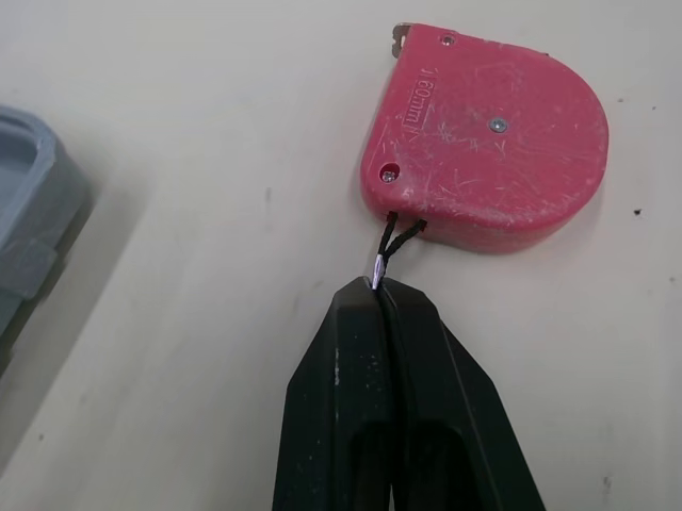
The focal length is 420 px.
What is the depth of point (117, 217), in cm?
11.3
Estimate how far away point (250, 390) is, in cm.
9.7
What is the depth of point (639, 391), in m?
0.096
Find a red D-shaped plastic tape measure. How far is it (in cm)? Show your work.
Position in the image: (485, 139)
Edge pixels: (376, 118), (602, 176)
Apparent span = √((602 − 376)² + (176 − 118)²) = 233 px
True span ≈ 5.6 cm
Distance = focal length × true span ÷ apparent span = 420 × 5.6 ÷ 233 = 10.1 cm
